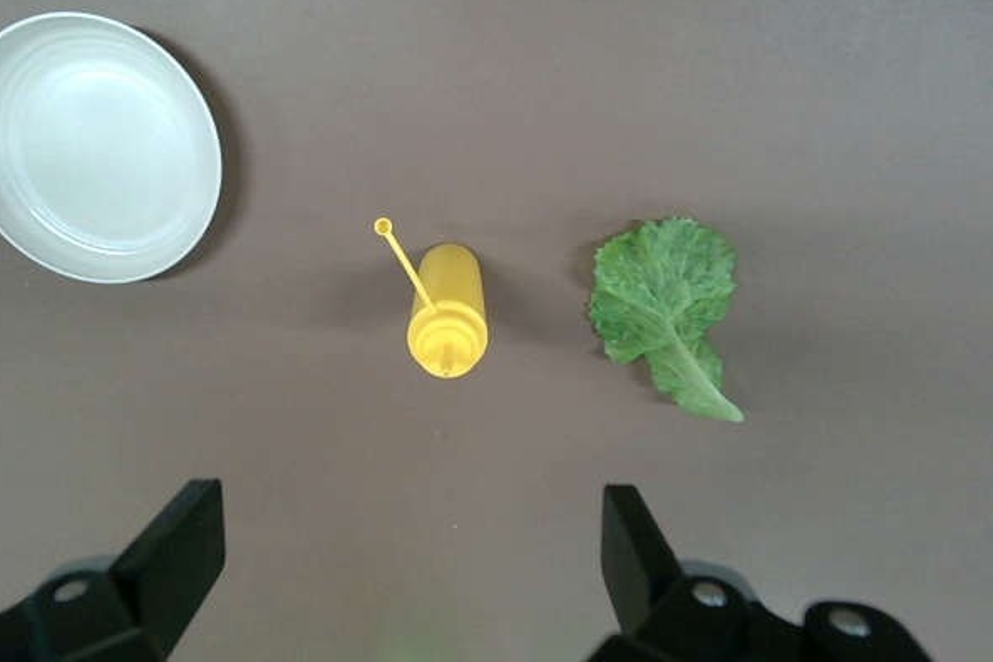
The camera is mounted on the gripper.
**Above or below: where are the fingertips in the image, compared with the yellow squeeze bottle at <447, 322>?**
Below.

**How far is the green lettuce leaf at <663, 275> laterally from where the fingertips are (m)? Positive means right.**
0.169

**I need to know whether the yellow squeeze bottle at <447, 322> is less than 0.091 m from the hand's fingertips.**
No.

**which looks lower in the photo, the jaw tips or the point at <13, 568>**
The point at <13, 568>.

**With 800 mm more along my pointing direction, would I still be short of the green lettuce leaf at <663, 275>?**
No.

